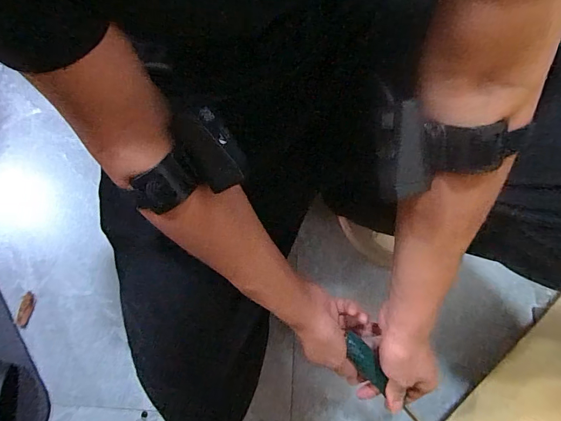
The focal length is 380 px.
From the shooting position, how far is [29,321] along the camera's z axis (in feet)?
1.96

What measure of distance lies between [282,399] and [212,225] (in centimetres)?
41.7

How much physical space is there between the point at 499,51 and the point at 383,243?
0.42 metres

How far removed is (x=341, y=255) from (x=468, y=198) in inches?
15.24

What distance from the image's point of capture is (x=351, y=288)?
0.68m

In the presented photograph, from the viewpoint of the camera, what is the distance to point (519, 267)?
378 mm

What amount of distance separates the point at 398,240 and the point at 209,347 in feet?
0.75

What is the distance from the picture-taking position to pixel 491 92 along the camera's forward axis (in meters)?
0.27

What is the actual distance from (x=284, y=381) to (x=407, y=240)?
0.39 meters

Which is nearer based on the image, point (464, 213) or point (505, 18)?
point (505, 18)

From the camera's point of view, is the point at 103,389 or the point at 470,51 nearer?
the point at 470,51

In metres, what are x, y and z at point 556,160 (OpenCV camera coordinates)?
(0.235, -0.043, 0.352)

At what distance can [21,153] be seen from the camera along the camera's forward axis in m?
0.67

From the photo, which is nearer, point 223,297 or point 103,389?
point 223,297

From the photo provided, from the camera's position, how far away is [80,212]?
656 mm

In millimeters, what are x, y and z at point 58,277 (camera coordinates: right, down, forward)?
(-381, 114, 627)

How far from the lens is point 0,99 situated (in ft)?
2.24

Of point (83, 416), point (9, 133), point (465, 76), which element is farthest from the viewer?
point (9, 133)

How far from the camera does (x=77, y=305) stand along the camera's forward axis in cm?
61.8

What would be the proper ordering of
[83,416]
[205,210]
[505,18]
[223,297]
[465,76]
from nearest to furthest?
[505,18], [465,76], [205,210], [223,297], [83,416]

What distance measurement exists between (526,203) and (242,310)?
11.47 inches

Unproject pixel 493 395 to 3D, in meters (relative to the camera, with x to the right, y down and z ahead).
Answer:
(0.281, 0.247, 0.537)

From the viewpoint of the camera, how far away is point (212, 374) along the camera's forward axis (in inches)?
16.55
